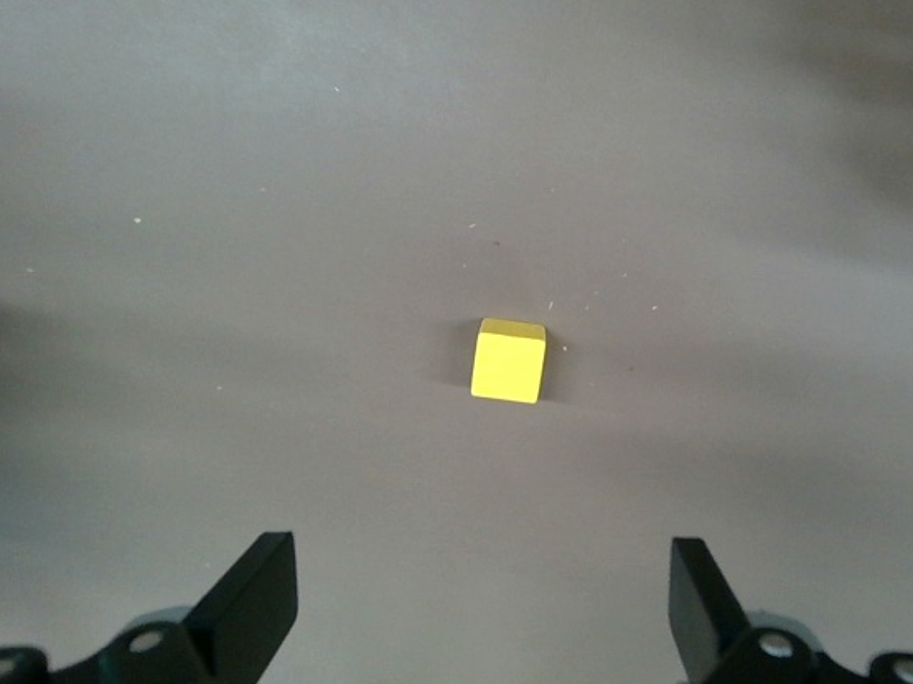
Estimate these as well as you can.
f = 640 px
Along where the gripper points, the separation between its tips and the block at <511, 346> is 30 centimetres.
